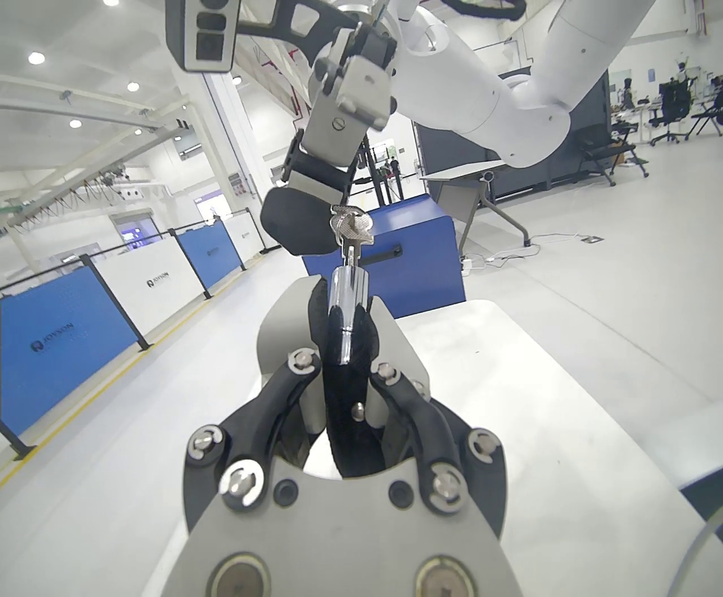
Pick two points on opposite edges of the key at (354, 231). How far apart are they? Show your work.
Actual span ≈ 2.0 cm
Edge pixels: (336, 238), (371, 226)
Span in pixels = √((371 - 336)² + (238 - 226)²) = 37 px
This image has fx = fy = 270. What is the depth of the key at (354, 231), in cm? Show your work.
Distance = focal length · actual span / span in pixels = 270 · 2.0 / 37 = 14.6 cm
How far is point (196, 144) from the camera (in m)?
5.39
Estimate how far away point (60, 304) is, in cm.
240.7
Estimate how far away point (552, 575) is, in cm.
21.0
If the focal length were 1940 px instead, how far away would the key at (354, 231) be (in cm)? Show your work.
Distance = focal length · actual span / span in pixels = 1940 · 2.0 / 37 = 104.9 cm
